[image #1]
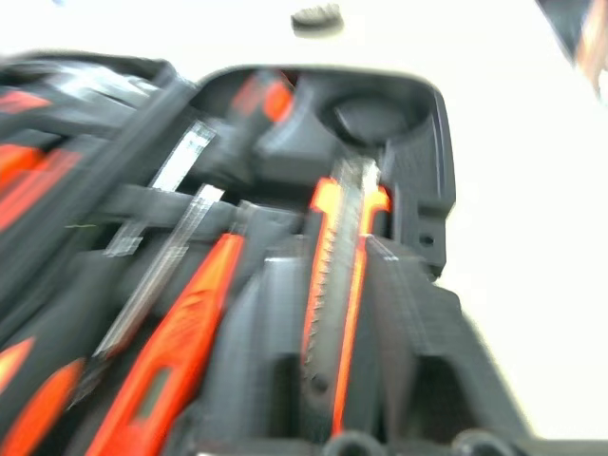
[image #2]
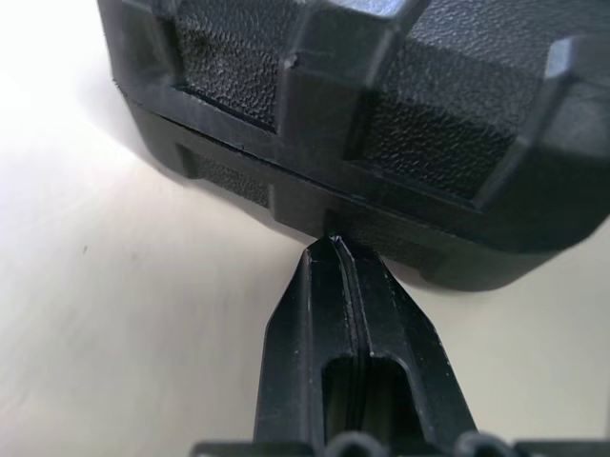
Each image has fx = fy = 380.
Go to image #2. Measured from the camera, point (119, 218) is 10.4 centimetres away.
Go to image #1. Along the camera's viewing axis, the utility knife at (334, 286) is 11.5 centimetres out.
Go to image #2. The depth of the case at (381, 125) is 6.5 centimetres.
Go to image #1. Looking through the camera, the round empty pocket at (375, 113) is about 18.9 centimetres away.
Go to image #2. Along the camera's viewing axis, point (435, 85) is 6.1 centimetres out.
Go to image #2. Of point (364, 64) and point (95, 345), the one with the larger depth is point (95, 345).
